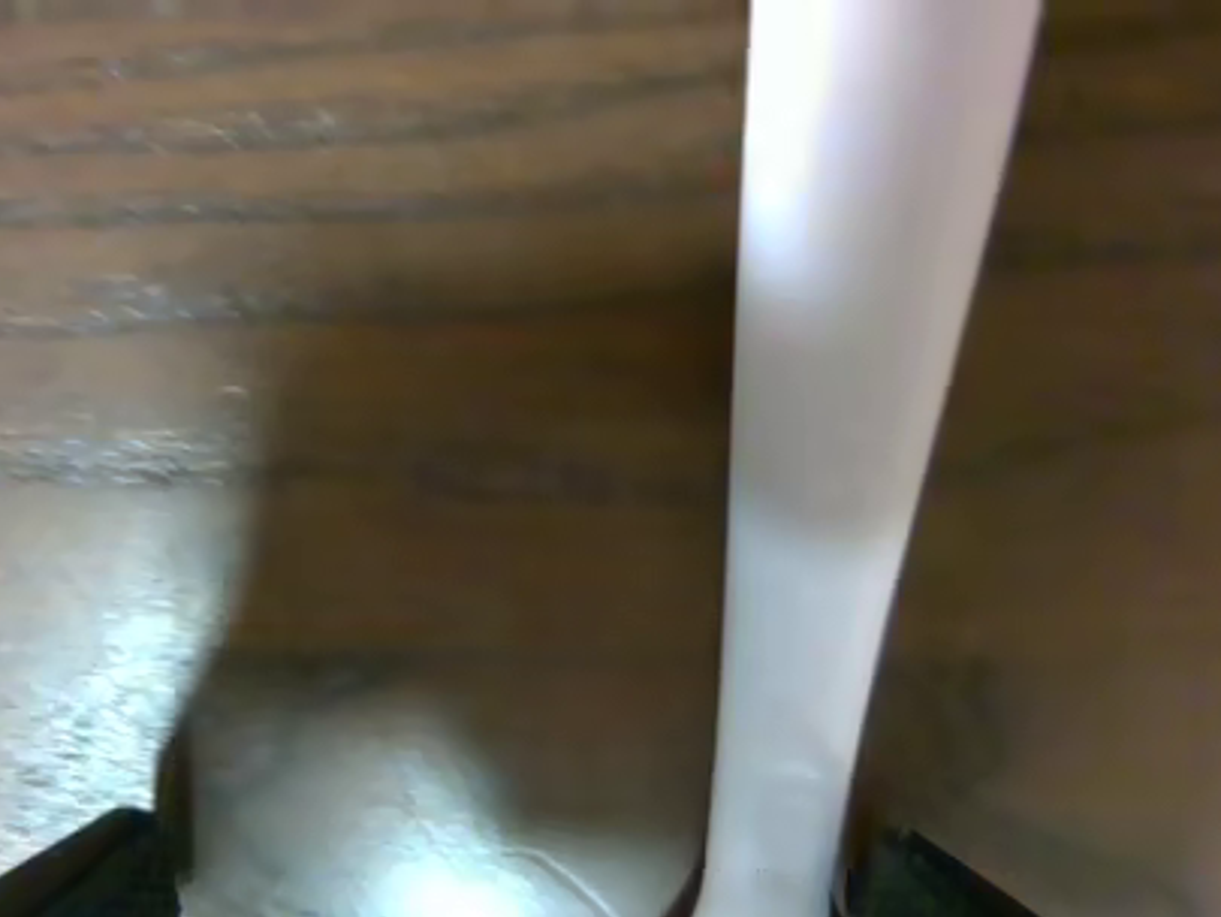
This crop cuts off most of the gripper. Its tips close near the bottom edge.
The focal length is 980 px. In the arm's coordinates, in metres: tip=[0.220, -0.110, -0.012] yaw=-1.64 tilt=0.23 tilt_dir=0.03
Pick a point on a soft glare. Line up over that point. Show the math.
Soft glare: pixel (423, 903)
Going straight down, the gripper lands at: (503, 870)
Error right in the image ≈ -0.009 m
Error up in the image ≈ -0.005 m
Image right, in the arm's axes = (cos(yaw), sin(yaw)) = (cos(-1.64), sin(-1.64)) = (-0.069, -0.998)
Image up, in the arm's axes = (-sin(yaw), cos(yaw)) = (0.998, -0.069)
Move = error right · image right + error up · image up = -0.009 · (-0.069, -0.998) + (-0.005) · (0.998, -0.069) = (-0.004, 0.009) m
New position = tip + move = (0.220, -0.110) + (-0.004, 0.009) = (0.216, -0.101) m
Distance to move = √((-0.004)² + 0.009²) = 0.010 m
Lined up already (within 0.02 m)? 0.010 < 0.02, so yes
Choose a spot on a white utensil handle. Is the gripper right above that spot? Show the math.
White utensil handle: pixel (845, 360)
Going straight down, the gripper lands at: (503, 870)
Error right in the image ≈ 0.030 m
Error up in the image ≈ 0.051 m
Image right, in the arm's axes = (cos(yaw), sin(yaw)) = (cos(-1.64), sin(-1.64)) = (-0.069, -0.998)
Image up, in the arm's axes = (-sin(yaw), cos(yaw)) = (0.998, -0.069)
Move = error right · image right + error up · image up = 0.030 · (-0.069, -0.998) + 0.051 · (0.998, -0.069) = (0.049, -0.033) m
New position = tip + move = (0.220, -0.110) + (0.049, -0.033) = (0.269, -0.143) m
Distance to move = √(0.049² + (-0.033)²) = 0.059 m
Lined up (within 0.02 m)? 0.059 ≥ 0.02, so no
